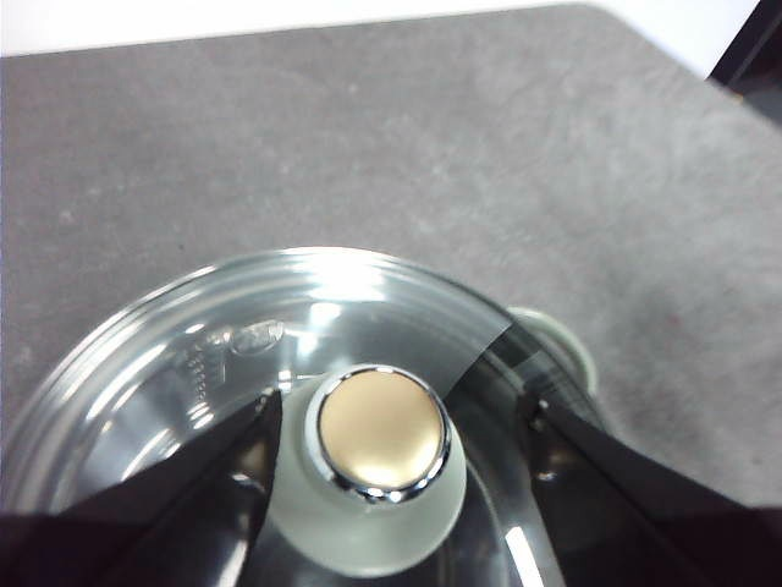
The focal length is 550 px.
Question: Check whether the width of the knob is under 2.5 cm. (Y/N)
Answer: N.

